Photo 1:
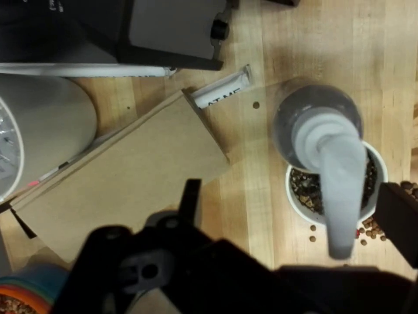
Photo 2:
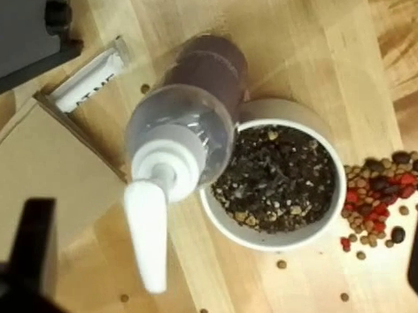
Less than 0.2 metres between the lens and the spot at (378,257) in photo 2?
no
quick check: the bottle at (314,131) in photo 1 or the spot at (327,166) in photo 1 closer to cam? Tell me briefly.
Closer: the spot at (327,166) in photo 1
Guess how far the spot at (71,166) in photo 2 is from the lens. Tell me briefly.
0.413 metres.
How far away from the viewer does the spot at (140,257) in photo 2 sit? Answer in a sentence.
The spot at (140,257) in photo 2 sits about 0.220 metres away.
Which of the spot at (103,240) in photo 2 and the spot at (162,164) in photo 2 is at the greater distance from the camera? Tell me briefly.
the spot at (103,240) in photo 2
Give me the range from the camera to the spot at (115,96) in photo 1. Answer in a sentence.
It's about 0.332 metres away.
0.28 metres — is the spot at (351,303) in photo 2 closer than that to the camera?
no
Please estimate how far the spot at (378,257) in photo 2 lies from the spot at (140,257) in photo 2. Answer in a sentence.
The distance is about 0.262 metres.
